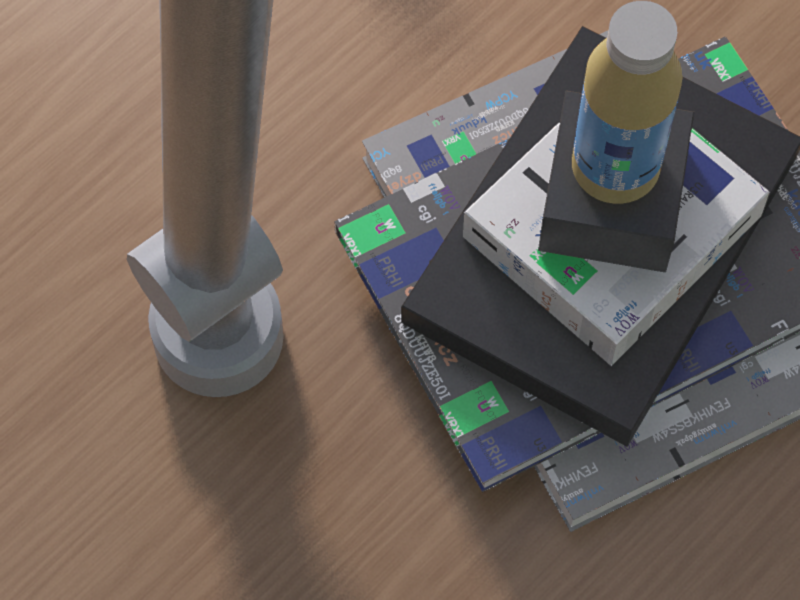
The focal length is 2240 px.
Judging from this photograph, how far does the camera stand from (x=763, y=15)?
1.29m

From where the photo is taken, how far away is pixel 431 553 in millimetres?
1164

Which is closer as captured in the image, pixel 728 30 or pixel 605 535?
pixel 605 535

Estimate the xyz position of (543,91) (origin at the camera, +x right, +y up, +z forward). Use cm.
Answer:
(7.7, 11.2, 120.2)

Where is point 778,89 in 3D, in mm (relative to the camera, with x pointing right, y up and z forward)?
(215, 119, 1272)

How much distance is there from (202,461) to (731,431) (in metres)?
0.28

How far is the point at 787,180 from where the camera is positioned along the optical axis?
3.963 feet

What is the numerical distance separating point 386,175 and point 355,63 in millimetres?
86

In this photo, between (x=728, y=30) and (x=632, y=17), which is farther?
(x=728, y=30)

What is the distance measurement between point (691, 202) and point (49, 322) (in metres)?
0.35

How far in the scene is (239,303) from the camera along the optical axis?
111.8cm

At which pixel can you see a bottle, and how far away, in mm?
(628, 105), 1009 mm

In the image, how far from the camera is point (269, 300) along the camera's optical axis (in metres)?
1.18

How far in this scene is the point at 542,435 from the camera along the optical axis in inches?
45.30

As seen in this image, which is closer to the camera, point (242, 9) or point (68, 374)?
point (242, 9)

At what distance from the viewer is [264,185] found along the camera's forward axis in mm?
1247

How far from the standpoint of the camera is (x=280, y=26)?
128.7cm

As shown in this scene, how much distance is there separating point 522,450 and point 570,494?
3.5cm
